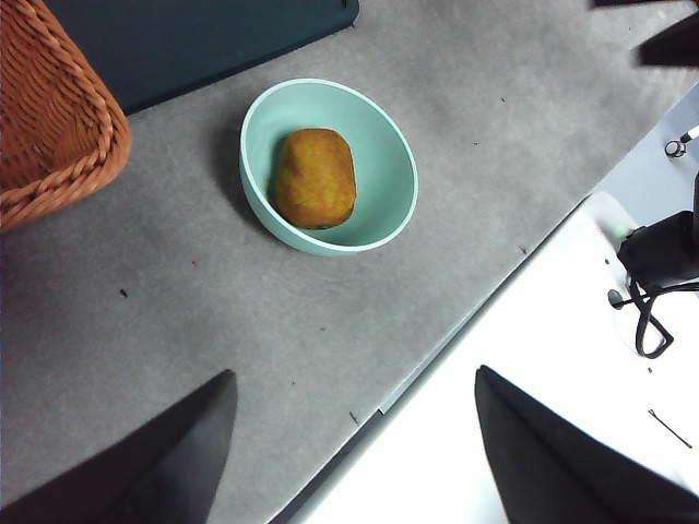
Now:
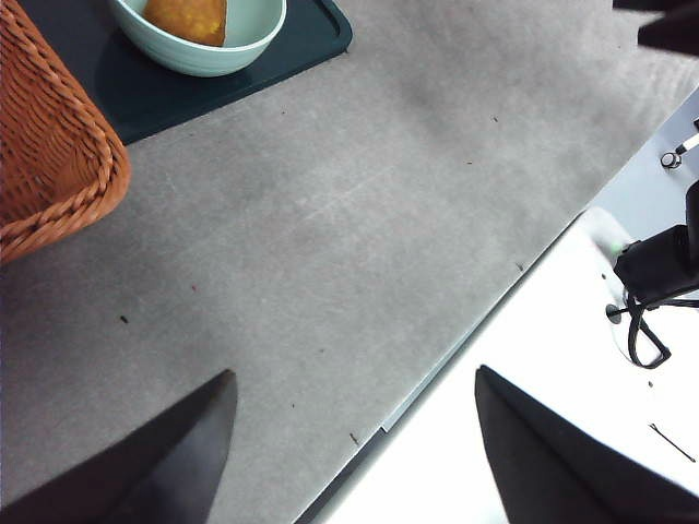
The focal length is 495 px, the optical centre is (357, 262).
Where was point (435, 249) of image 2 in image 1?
[438, 230]
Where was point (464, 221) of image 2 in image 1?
[469, 202]
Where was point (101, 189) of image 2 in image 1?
[100, 158]
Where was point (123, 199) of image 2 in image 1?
[124, 170]
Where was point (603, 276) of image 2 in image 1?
[606, 262]
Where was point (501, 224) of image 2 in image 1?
[506, 206]
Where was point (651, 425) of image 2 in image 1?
[650, 410]
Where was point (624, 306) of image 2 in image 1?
[626, 292]
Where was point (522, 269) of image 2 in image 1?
[526, 252]
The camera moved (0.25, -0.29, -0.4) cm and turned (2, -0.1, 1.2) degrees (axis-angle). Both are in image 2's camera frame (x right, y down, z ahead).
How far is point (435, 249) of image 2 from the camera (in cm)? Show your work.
Match in image 1: (438, 230)
Lens distortion: small
With the camera's turn undone = (438, 230) rotated by (-2, 0.1, -1.2) degrees = (438, 246)
Disparity in x = 438 - 435 = 3 px, too small to triangulate
Depth ≈ 40.8 cm
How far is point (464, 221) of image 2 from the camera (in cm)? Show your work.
Match in image 1: (469, 202)
Lens distortion: small
With the camera's turn undone = (469, 202) rotated by (-2, 0.1, -1.2) degrees = (468, 217)
Disparity in x = 468 - 464 = 4 px, too small to triangulate
Depth ≈ 43.3 cm
